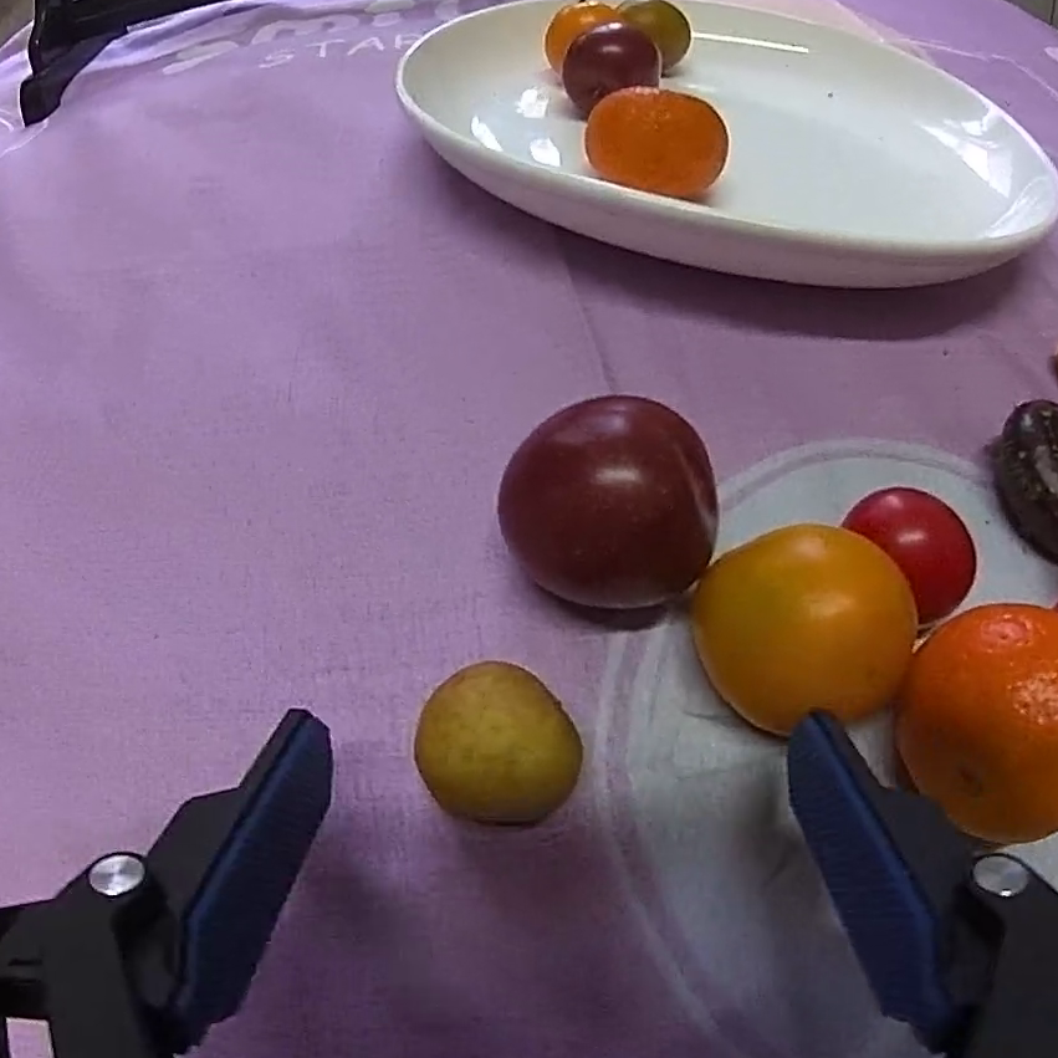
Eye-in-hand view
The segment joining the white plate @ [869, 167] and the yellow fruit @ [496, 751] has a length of 27.0 cm.
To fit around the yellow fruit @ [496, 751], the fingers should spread 2.5 cm.
